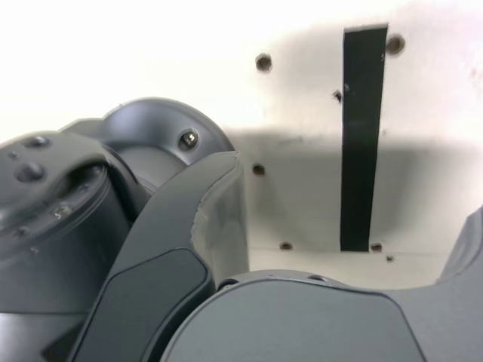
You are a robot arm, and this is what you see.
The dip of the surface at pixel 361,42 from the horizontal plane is 0 degrees.
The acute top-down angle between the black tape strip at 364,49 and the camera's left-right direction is 81 degrees.
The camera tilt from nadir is 35 degrees.
